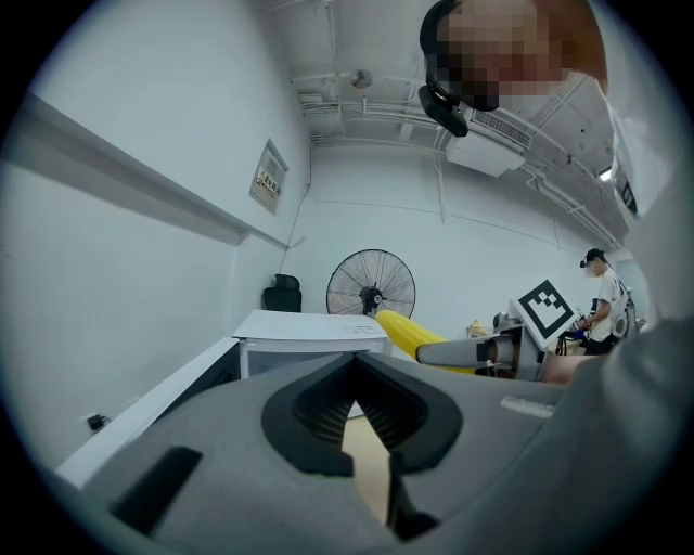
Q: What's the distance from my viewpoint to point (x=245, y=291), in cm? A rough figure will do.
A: 119
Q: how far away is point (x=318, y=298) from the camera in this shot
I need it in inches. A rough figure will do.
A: 71
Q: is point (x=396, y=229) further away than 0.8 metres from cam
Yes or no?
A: yes
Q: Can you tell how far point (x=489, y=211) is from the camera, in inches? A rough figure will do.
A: 70
